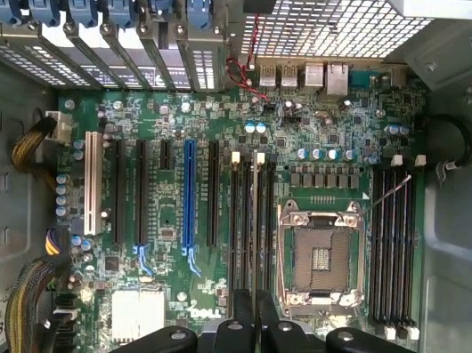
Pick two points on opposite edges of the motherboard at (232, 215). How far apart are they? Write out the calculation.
Actual span ≈ 31.9 cm
Endpoints: (57, 222), (421, 208)
Span in pixels = √((421 − 57)² + (222 − 208)²) = 364 px
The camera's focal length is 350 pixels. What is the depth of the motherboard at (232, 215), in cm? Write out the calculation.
Distance = focal length × actual span / span in pixels = 350 × 31.9 / 364 = 30.7 cm
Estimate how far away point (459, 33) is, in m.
0.195
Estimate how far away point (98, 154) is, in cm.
29.3
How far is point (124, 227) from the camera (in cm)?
30.3
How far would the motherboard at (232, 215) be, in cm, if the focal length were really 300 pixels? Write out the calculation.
Distance = focal length × actual span / span in pixels = 300 × 31.9 / 364 = 26.3 cm
